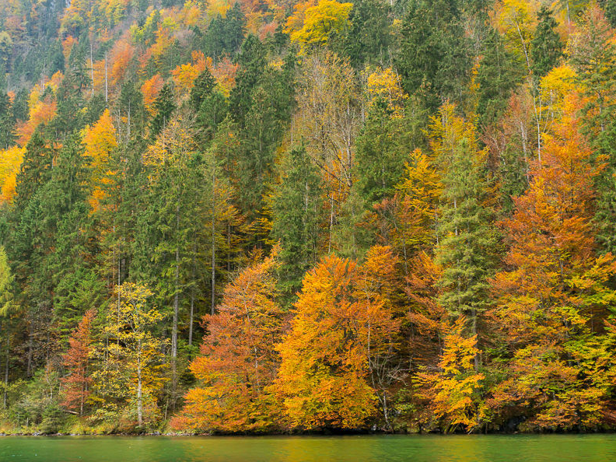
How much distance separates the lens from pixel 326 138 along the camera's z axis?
173 feet

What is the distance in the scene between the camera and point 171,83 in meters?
78.0

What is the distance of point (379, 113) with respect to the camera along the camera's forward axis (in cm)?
4839

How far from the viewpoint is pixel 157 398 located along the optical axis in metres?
48.7

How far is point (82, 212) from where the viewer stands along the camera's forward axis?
2330 inches

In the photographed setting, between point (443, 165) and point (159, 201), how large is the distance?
24.7 metres

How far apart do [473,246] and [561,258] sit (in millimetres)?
5685

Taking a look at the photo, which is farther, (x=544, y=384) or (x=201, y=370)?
(x=201, y=370)

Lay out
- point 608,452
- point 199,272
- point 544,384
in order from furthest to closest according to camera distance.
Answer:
point 199,272 > point 544,384 > point 608,452

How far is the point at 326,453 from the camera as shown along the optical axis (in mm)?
28484

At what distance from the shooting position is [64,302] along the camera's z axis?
5447 centimetres

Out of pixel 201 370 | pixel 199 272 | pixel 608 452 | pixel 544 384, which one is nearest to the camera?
pixel 608 452

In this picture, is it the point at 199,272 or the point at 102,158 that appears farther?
the point at 102,158

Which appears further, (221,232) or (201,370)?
(221,232)

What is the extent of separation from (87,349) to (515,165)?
37421 millimetres

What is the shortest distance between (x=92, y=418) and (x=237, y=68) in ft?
145

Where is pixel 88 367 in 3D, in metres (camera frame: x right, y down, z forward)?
(-18.52, 11.48, 52.06)

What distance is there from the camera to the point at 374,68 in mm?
60047

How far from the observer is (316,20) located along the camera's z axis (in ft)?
250

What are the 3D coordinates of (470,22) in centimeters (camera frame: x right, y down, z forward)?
(1856, -2369, 6649)

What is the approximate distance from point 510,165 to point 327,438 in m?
23.5

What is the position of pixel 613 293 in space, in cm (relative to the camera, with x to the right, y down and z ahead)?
(1843, 377, 3566)

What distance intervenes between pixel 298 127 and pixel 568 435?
3557 cm
